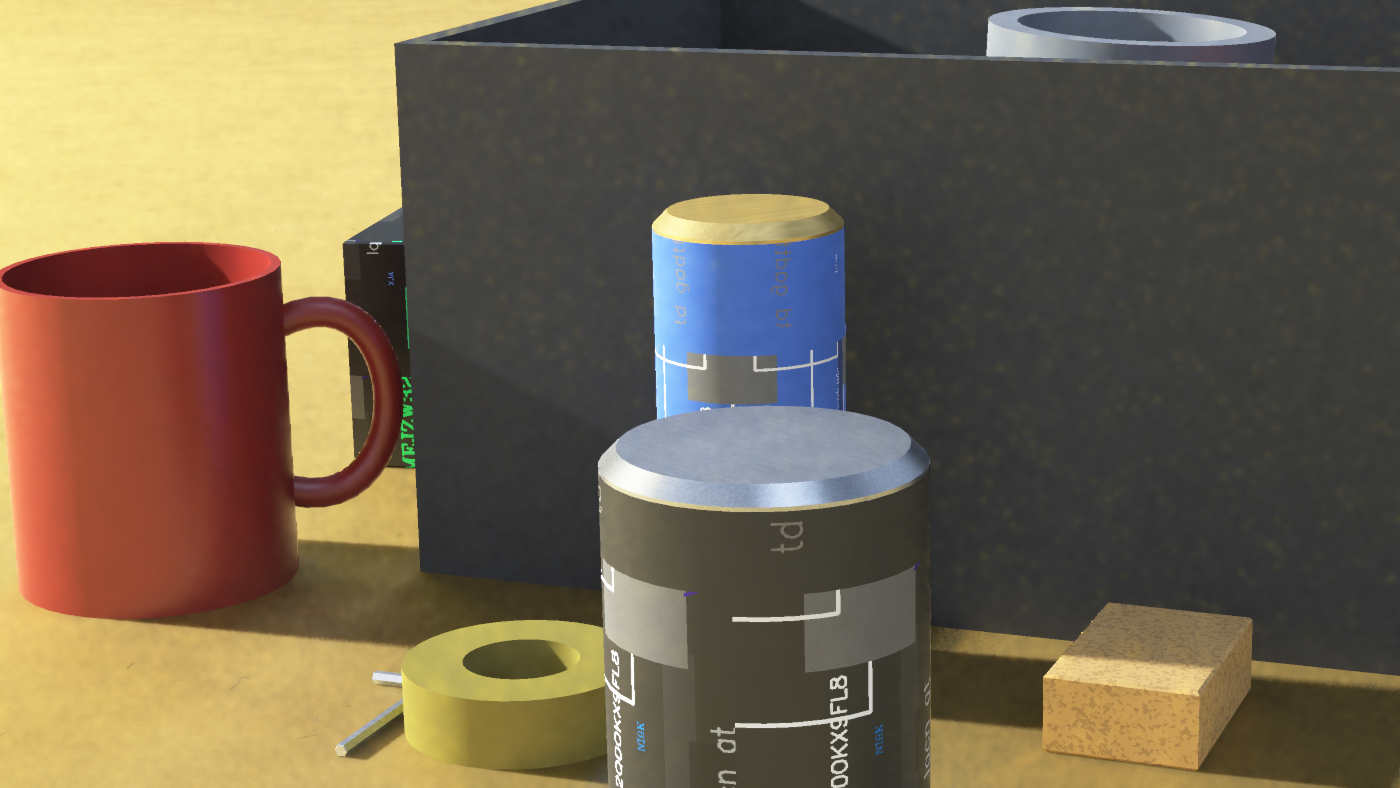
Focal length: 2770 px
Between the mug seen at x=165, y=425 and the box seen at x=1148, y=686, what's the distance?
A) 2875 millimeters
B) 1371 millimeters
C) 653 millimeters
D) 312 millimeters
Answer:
D
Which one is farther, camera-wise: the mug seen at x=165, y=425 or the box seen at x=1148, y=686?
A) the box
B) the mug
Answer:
B
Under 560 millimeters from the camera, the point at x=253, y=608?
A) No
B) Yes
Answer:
A
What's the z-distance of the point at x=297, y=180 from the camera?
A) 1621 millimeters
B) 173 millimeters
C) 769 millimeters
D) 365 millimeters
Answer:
A
